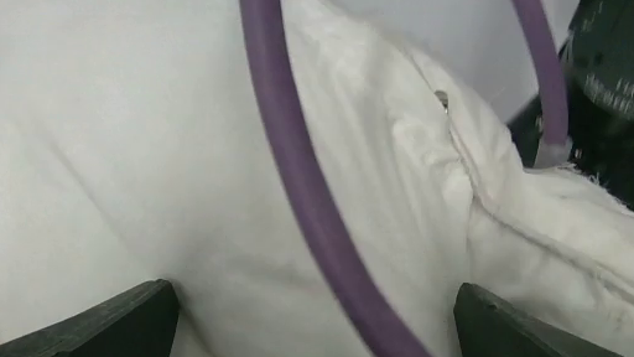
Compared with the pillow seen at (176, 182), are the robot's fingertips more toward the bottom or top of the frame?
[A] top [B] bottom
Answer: B
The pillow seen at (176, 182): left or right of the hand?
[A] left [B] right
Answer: A
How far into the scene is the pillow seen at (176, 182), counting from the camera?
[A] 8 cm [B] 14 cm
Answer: B
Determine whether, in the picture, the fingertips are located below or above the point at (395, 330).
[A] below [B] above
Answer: B
